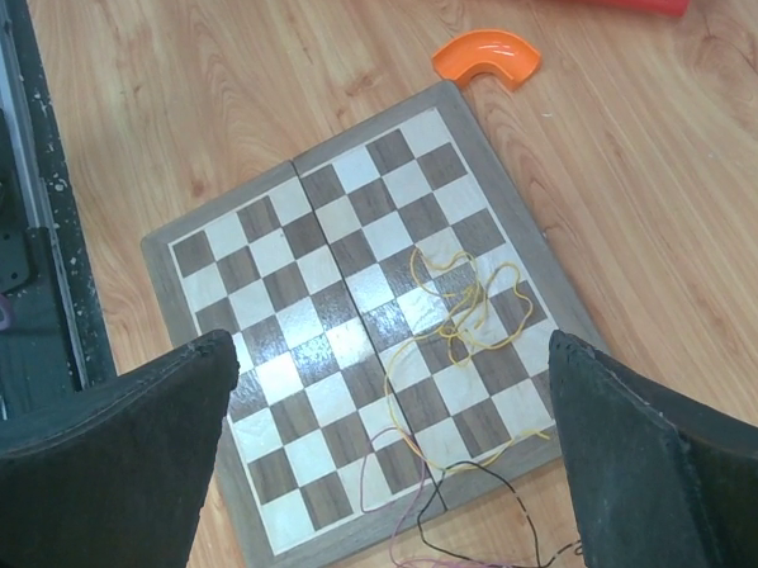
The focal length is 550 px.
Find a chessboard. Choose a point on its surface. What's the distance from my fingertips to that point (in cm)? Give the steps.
Where the fingertips would meet: pixel (386, 347), depth ≈ 14.9 cm
Chessboard: pixel (332, 261), depth ≈ 41.1 cm
Forward = object depth − fingertip depth = 41.1 − 14.9 = 26.2 cm
Right of the fingertips ≈ -5.1 cm
Down from the fingertips ≈ -3.2 cm
Straight-line distance = √(forward² + right² + down²) = √(26.2² + (-5.1)² + (-3.2)²) = 26.9 cm
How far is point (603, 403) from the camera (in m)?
0.102
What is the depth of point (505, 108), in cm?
44.4
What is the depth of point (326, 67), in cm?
48.3
